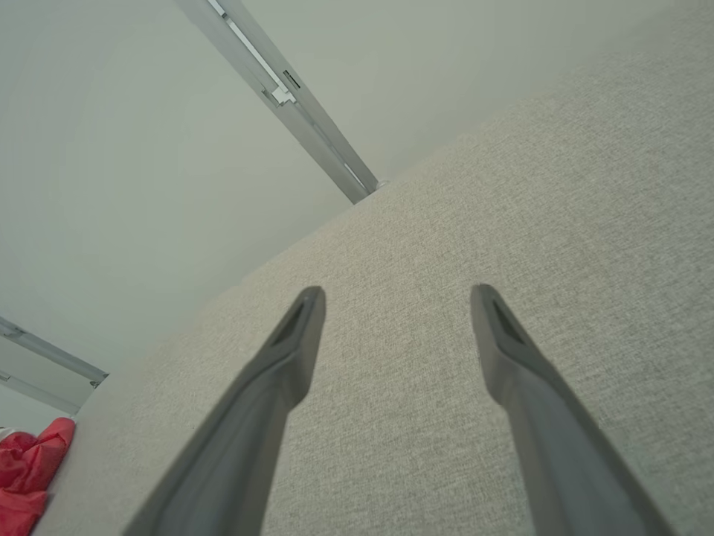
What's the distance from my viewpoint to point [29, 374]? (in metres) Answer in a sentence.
In camera coordinates, point [29, 374] has a depth of 1.04 m.
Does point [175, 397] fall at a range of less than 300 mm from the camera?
no
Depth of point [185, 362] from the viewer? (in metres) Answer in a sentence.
From where the picture was taken, point [185, 362] is about 0.43 m away.
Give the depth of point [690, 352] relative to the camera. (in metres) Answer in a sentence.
Seen from the camera, point [690, 352] lies at a depth of 0.13 m.
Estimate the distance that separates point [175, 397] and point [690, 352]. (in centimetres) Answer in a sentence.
Going straight from point [175, 397] to point [690, 352] covers 41 cm.
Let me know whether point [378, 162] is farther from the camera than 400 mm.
yes
